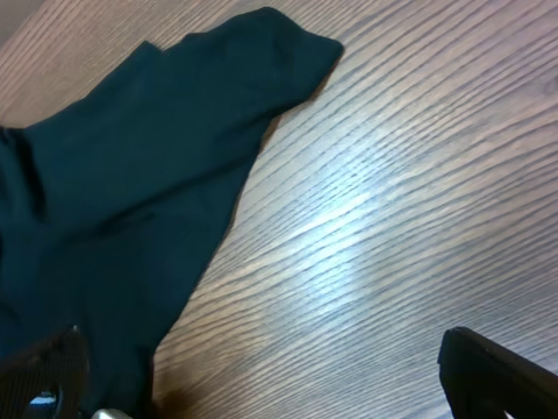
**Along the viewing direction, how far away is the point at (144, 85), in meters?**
Maybe 0.361 m.

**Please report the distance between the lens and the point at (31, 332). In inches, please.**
15.8 in from the camera.

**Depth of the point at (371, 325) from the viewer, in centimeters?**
I'd estimate 29.9 cm.

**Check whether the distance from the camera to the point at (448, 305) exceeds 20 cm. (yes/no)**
Yes

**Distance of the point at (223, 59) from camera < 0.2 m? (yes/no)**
No

